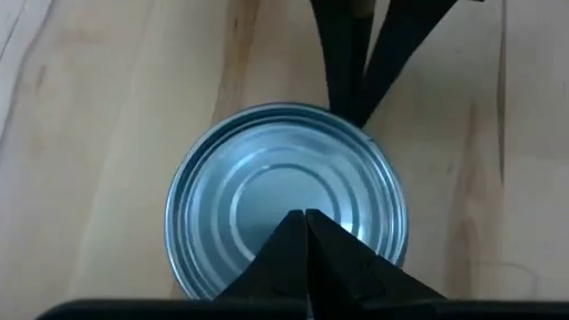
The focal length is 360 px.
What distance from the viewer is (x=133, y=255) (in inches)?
5.86

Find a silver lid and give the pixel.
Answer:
(287, 207)

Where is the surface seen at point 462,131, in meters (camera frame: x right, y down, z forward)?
(0.080, -0.013, 0.163)

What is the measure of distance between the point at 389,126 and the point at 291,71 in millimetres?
52

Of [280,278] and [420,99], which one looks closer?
[280,278]

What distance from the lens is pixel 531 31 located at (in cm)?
17.6

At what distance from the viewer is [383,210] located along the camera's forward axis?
0.125 metres

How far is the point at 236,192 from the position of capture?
0.416 ft

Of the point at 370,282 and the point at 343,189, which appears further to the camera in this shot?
the point at 343,189

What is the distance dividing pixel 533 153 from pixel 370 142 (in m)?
0.085

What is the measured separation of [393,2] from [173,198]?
9.9 centimetres

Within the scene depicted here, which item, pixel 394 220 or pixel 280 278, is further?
pixel 394 220

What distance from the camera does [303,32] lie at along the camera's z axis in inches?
6.97

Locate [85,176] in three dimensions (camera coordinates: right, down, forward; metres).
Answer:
(-0.090, 0.008, 0.158)

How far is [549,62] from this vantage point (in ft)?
0.564

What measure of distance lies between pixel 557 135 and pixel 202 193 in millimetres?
157

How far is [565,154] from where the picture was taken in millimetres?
160

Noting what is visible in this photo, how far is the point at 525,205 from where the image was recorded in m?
0.154
